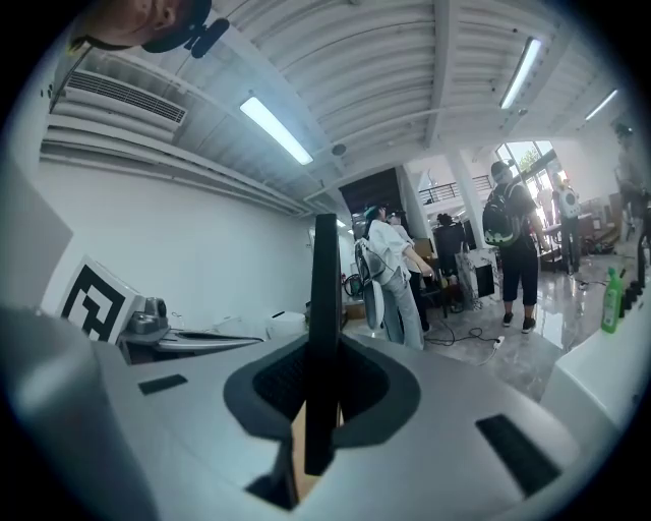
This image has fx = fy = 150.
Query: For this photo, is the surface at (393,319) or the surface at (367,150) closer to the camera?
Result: Of the surface at (393,319) and the surface at (367,150), the camera is closer to the surface at (393,319).
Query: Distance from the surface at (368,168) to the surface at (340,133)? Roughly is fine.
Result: The surface at (340,133) and the surface at (368,168) are 3 feet apart.
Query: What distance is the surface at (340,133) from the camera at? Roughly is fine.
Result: The camera sees the surface at (340,133) at a depth of 6 feet.
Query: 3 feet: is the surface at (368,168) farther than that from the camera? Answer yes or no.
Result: Yes
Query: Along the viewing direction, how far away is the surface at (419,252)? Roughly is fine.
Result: The z-distance from the camera to the surface at (419,252) is 7 feet.
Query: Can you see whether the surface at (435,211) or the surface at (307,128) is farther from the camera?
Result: Comparing the surface at (307,128) and the surface at (435,211), the more distant object is the surface at (435,211).
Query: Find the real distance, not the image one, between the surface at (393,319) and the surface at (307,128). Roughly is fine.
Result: Straight-line distance, the surface at (393,319) to the surface at (307,128): 8 feet.
